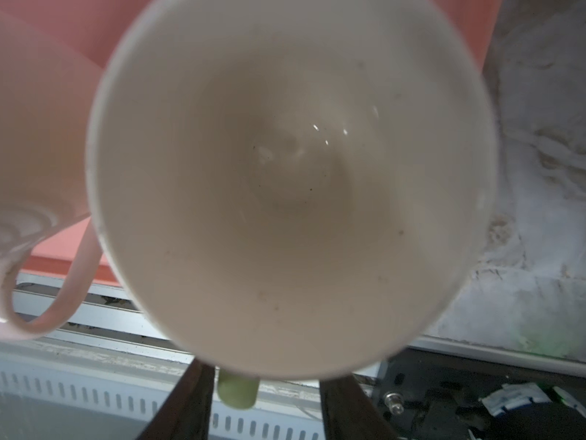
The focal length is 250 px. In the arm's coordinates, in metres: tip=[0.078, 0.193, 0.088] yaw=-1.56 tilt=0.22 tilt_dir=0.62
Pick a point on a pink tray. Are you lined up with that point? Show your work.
Pink tray: pixel (88, 23)
Going straight down, the gripper lands at: (283, 264)
Error right in the picture: about -0.112 m
Error up in the picture: about 0.134 m
Picture right, in the arm's axes = (cos(yaw), sin(yaw)) = (cos(-1.56), sin(-1.56)) = (0.011, -1.000)
Picture up, in the arm's axes = (-sin(yaw), cos(yaw)) = (1.000, 0.011)
Move = error right * picture right + error up * picture up = -0.112 * (0.011, -1.000) + 0.134 * (1.000, 0.011) = (0.133, 0.113) m
Goal = tip + move = (0.078, 0.193) + (0.133, 0.113) = (0.211, 0.306) m
Length of the move = sqrt(0.133^2 + 0.113^2) = 0.175 m
Lined up (within 0.02 m)? 0.175 >= 0.02, so no
